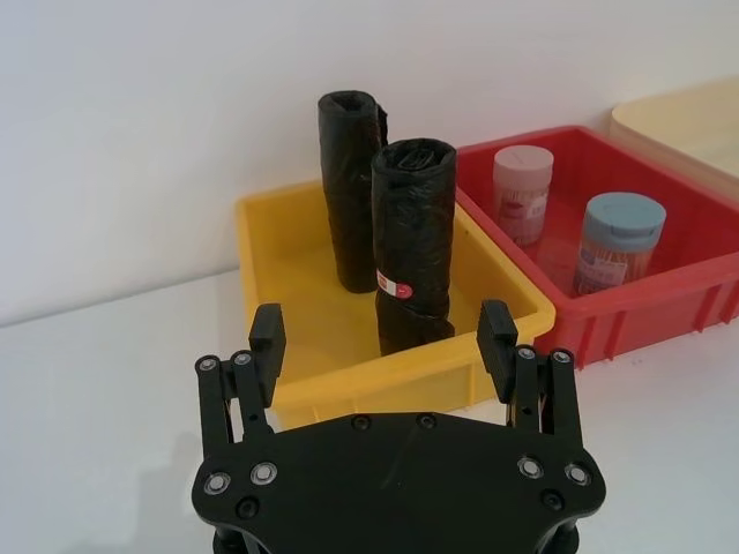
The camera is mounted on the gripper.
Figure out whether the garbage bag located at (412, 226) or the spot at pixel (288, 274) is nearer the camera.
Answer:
The garbage bag located at (412, 226).
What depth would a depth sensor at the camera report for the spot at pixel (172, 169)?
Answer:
Roughly 35.9 centimetres.
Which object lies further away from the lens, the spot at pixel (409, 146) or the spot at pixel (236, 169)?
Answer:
The spot at pixel (236, 169).
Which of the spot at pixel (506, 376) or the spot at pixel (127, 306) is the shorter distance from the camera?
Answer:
The spot at pixel (506, 376).
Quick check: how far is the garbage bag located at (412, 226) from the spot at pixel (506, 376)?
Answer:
Roughly 10.3 centimetres.
